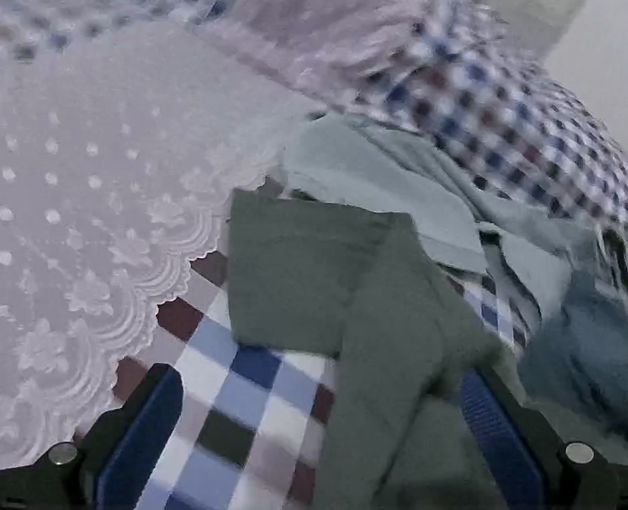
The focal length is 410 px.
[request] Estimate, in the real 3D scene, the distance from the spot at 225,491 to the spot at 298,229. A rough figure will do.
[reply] 19 cm or so.
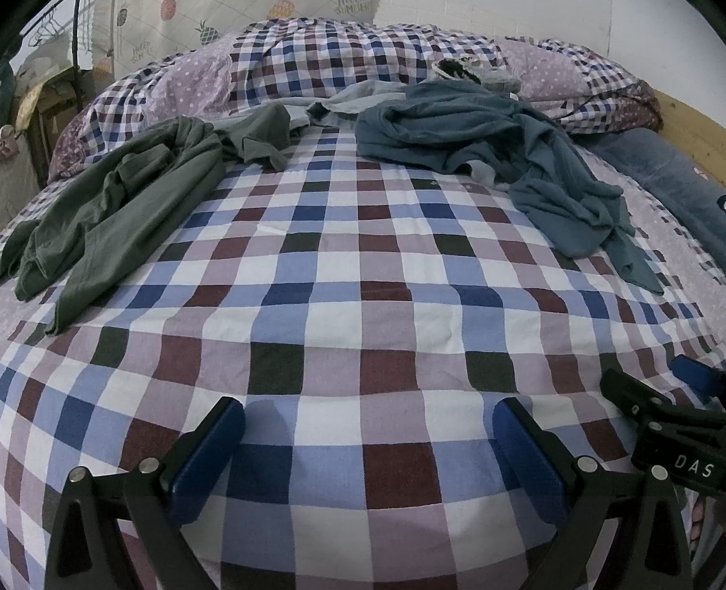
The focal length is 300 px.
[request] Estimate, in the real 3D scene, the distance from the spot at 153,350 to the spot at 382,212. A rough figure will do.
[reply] 18 cm or so.
